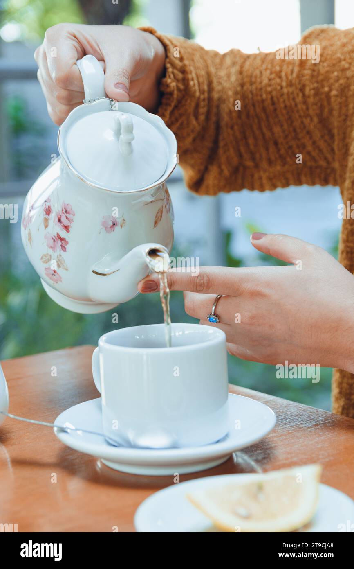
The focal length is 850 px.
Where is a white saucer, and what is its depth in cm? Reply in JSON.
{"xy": [166, 459], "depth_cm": 52.8}
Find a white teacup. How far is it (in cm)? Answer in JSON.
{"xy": [162, 385], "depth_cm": 54.2}
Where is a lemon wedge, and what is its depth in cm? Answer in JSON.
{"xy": [262, 500], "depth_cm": 47.3}
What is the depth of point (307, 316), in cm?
64.9
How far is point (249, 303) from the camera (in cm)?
66.3
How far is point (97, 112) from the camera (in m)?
0.64
